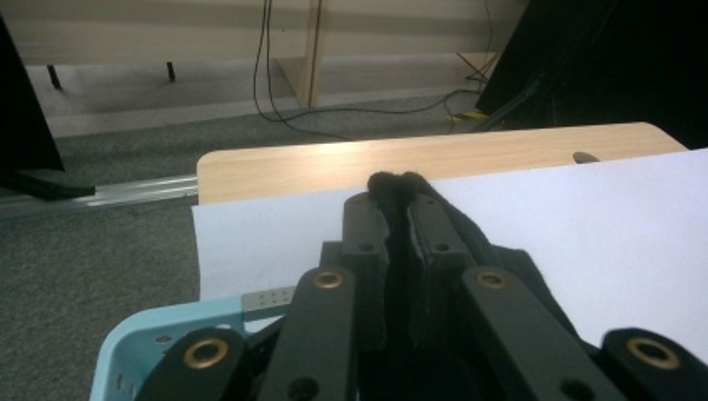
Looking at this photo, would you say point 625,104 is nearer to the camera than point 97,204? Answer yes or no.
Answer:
No
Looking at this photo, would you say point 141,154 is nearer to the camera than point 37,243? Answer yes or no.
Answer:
No
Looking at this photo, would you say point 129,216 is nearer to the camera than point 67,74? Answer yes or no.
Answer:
Yes
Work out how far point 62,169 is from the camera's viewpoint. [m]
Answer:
1.029
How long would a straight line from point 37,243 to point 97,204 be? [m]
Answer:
0.173
